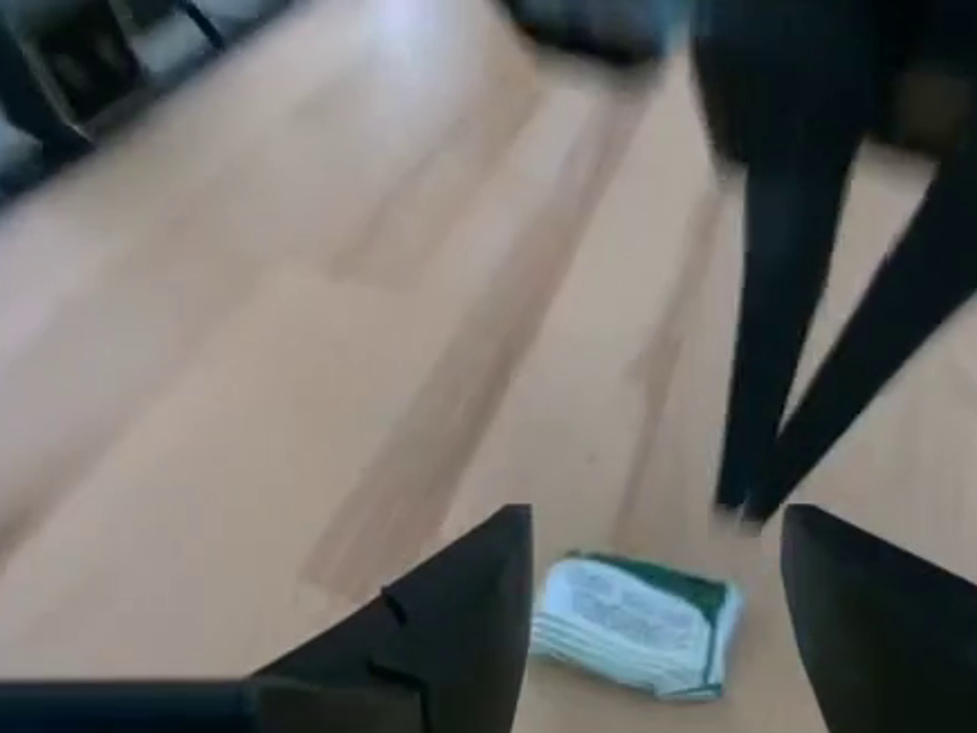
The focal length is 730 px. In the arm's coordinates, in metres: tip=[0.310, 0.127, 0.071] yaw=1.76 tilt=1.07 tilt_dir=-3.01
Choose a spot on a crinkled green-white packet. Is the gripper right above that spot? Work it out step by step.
Crinkled green-white packet: at (634, 619)
Going straight down, the gripper lands at: (597, 711)
Offset right in the image ≈ 0.007 m
Offset up in the image ≈ 0.017 m
Image right, in the arm's axes = (cos(yaw), sin(yaw)) = (cos(1.76), sin(1.76)) = (-0.188, 0.982)
Image up, in the arm's axes = (-sin(yaw), cos(yaw)) = (-0.982, -0.188)
Move = offset right × image right + offset up × image up = 0.007 × (-0.188, 0.982) + 0.017 × (-0.982, -0.188) = (-0.018, 0.004) m
New position = tip + move = (0.310, 0.127) + (-0.018, 0.004) = (0.292, 0.131) m
Distance to move = √((-0.018)² + 0.004²) = 0.018 m
Lined up (within 0.02 m)? 0.018 < 0.02, so yes
